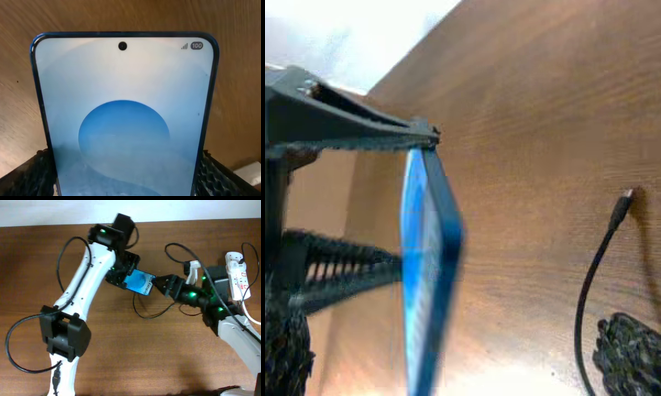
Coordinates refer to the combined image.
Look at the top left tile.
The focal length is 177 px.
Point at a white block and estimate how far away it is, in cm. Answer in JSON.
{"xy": [251, 173], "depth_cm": 40.7}
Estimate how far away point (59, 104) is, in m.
0.079
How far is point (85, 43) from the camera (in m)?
0.071
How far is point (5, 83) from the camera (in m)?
0.214
